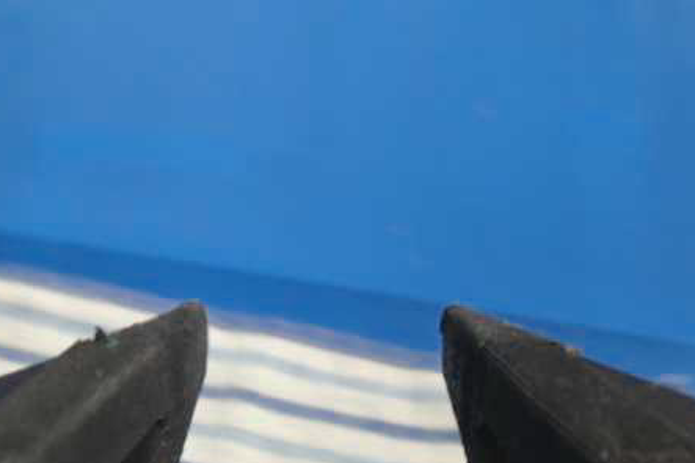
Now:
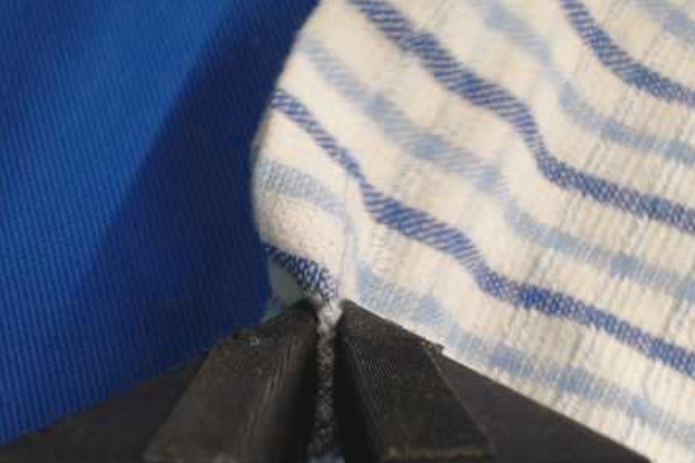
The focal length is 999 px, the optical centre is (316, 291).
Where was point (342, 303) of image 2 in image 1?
moved
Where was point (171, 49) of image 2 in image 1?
out of view
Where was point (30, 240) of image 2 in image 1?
out of view
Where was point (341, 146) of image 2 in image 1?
out of view
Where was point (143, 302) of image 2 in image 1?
out of view
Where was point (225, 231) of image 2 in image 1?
out of view
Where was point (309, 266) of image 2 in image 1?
out of view
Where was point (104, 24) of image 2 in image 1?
out of view
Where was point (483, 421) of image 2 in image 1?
on the gripper
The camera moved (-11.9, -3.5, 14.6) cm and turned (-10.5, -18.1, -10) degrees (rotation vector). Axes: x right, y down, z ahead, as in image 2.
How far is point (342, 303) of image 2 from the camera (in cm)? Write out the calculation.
Match in image 1: it moved, so can't triangulate
Depth by eye ≈ 15.1 cm
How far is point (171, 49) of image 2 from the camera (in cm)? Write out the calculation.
Match in image 1: out of view, so can't triangulate
Depth by eye ≈ 21.3 cm
